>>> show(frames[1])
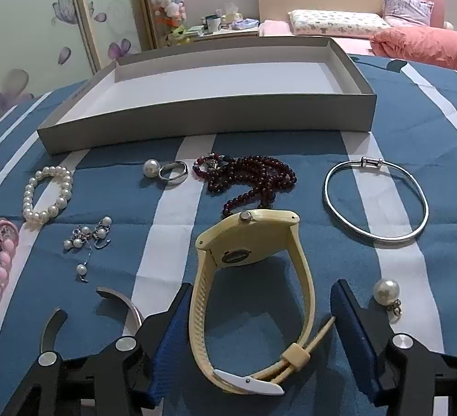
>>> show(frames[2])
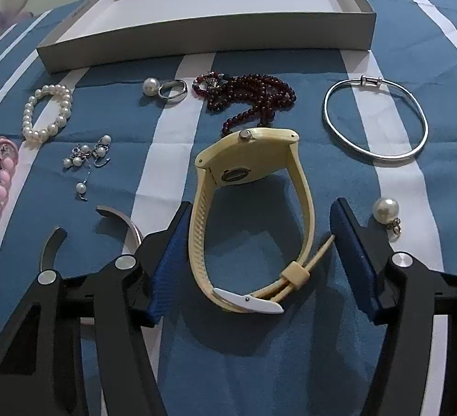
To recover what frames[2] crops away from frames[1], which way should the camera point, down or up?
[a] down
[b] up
b
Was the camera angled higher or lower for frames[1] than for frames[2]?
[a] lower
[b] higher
b
